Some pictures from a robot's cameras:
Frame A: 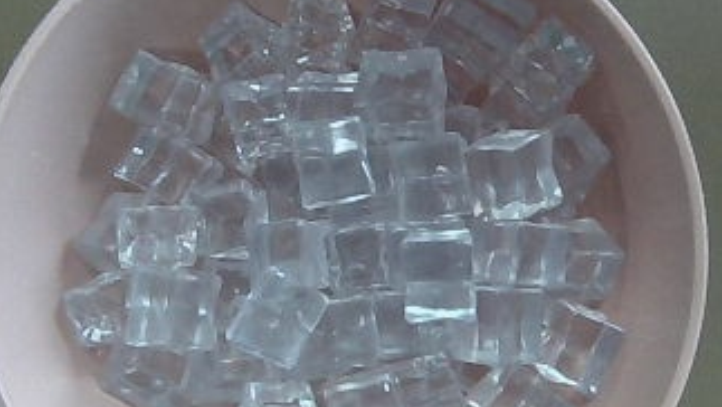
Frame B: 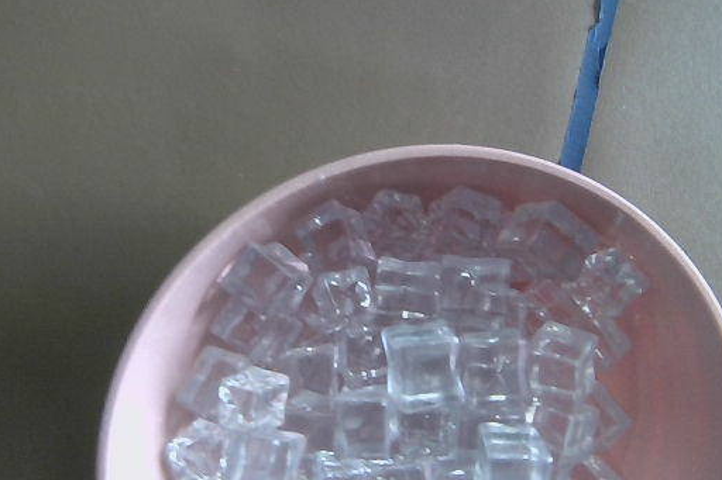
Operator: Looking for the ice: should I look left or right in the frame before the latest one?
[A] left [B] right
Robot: B
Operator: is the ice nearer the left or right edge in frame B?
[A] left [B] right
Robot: A
